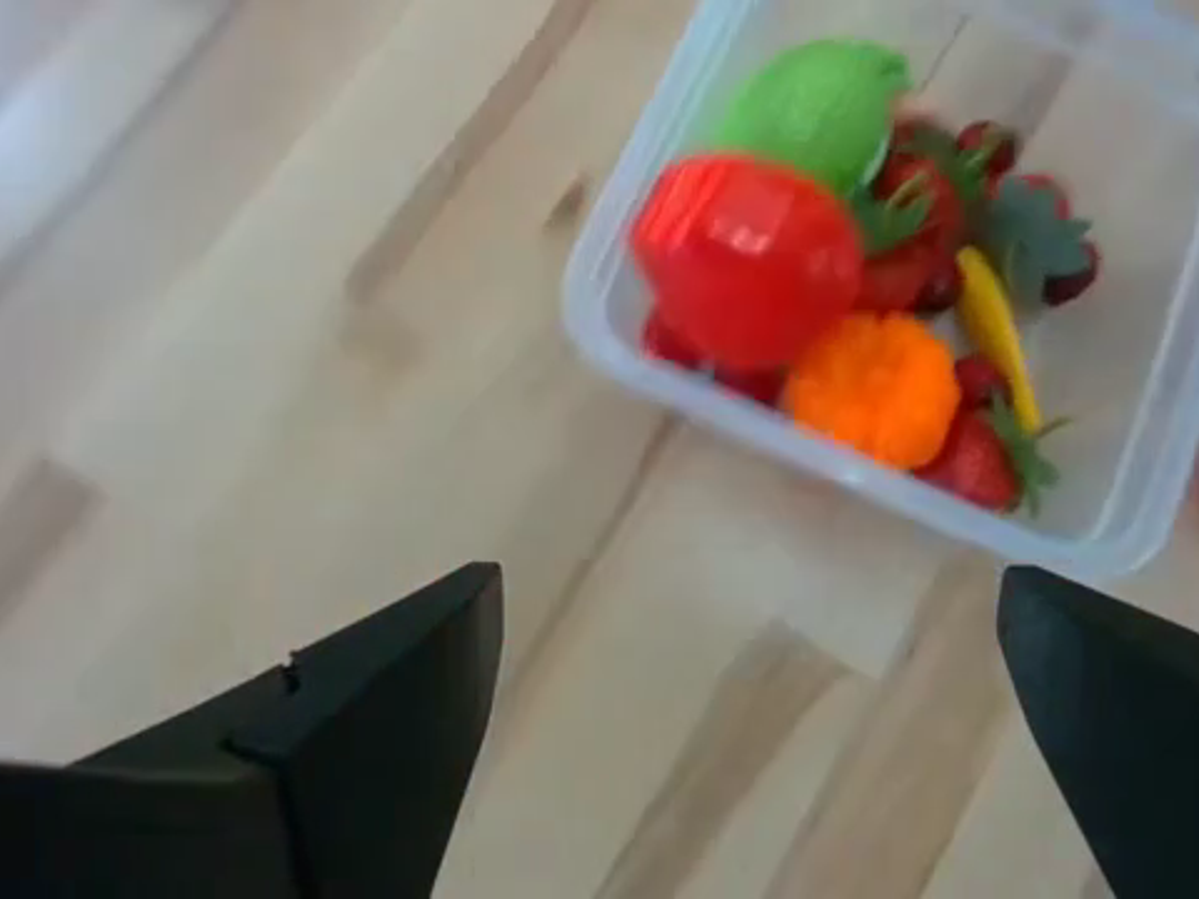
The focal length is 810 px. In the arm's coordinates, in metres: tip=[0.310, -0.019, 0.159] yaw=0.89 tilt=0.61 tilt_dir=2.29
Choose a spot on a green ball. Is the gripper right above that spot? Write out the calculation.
Green ball: pixel (813, 106)
Where the gripper would land: (656, 640)
Gap right in the picture: about 0.041 m
Gap up in the picture: about 0.154 m
Picture right, in the arm's axes = (cos(yaw), sin(yaw)) = (cos(0.89), sin(0.89)) = (0.629, 0.777)
Picture up, in the arm's axes = (-sin(yaw), cos(yaw)) = (-0.777, 0.629)
Move = gap right * picture right + gap up * picture up = 0.041 * (0.629, 0.777) + 0.154 * (-0.777, 0.629) = (-0.094, 0.129) m
Target = tip + move = (0.310, -0.019) + (-0.094, 0.129) = (0.216, 0.110) m
Length of the move = sqrt((-0.094)^2 + 0.129^2) = 0.160 m
Lined up (within 0.02 m)? 0.160 >= 0.02, so no
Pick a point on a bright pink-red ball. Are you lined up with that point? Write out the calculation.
Bright pink-red ball: pixel (745, 250)
Where the gripper would land: (656, 640)
Gap right in the picture: about 0.016 m
Gap up in the picture: about 0.096 m
Picture right, in the arm's axes = (cos(yaw), sin(yaw)) = (cos(0.89), sin(0.89)) = (0.629, 0.777)
Picture up, in the arm's axes = (-sin(yaw), cos(yaw)) = (-0.777, 0.629)
Move = gap right * picture right + gap up * picture up = 0.016 * (0.629, 0.777) + 0.096 * (-0.777, 0.629) = (-0.065, 0.073) m
Target = tip + move = (0.310, -0.019) + (-0.065, 0.073) = (0.245, 0.054) m
Length of the move = sqrt((-0.065)^2 + 0.073^2) = 0.098 m
Lined up (within 0.02 m)? 0.098 >= 0.02, so no
